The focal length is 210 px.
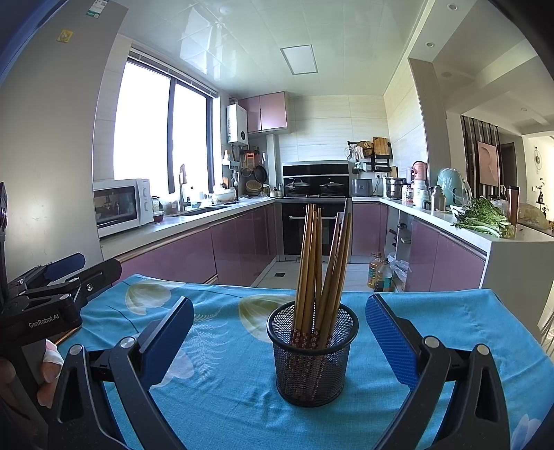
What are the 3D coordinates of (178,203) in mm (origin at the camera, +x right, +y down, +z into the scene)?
(-805, -295, 1565)

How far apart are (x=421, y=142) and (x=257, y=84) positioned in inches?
78.75

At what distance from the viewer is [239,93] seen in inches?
92.58

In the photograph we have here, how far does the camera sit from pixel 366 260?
7.836 ft

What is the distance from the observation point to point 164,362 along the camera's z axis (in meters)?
0.07

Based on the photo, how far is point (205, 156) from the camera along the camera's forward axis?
231.3cm

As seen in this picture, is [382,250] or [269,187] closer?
[382,250]

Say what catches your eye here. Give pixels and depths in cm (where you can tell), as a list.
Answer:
- black mesh cup (311, 353)
- blue flowered tablecloth (225, 391): 20.3 cm
- microwave (121, 206): 79.1 cm

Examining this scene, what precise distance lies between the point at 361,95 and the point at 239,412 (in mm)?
3377

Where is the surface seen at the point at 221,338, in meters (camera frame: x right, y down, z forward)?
(-0.090, 0.158, 0.307)

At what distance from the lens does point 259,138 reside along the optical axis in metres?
2.87

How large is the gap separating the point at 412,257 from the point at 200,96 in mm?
2707

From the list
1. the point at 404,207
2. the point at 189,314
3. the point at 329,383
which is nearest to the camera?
the point at 189,314

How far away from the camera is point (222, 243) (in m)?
1.39

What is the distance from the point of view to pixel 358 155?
100.87 inches

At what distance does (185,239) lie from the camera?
1.00 meters

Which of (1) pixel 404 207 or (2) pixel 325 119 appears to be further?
(2) pixel 325 119

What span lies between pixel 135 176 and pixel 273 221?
1.63m
